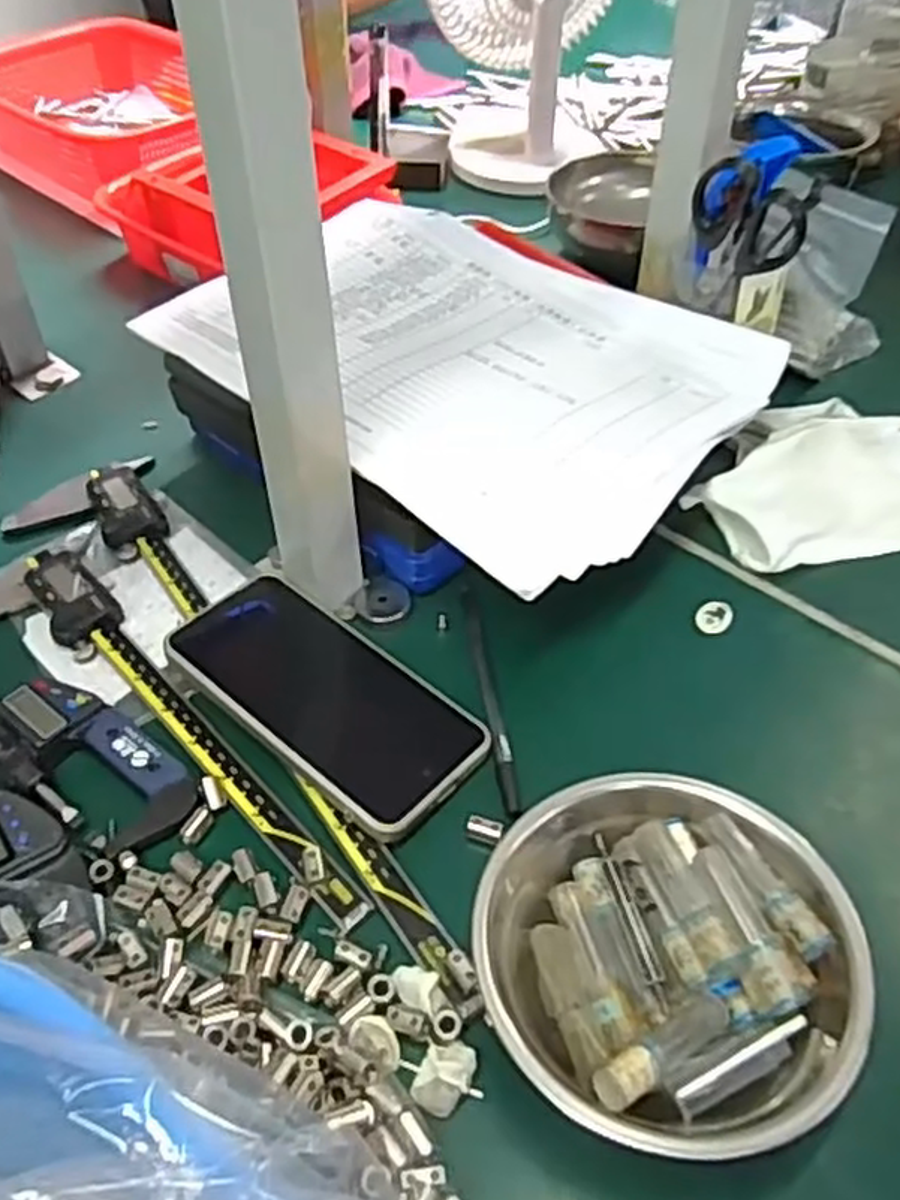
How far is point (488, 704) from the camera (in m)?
0.46
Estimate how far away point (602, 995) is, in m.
0.33
